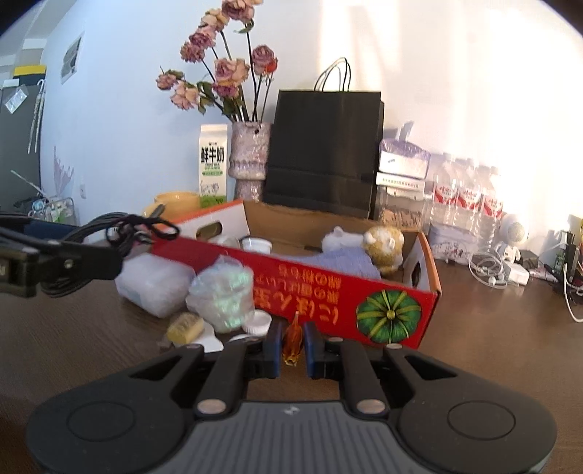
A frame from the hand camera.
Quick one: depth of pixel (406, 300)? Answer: ~9 in
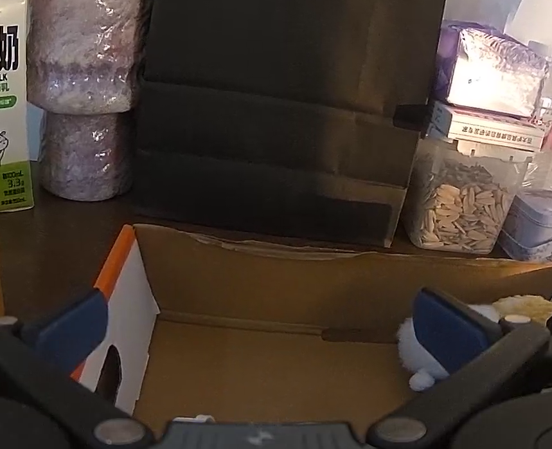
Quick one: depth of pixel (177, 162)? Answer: ~17 in
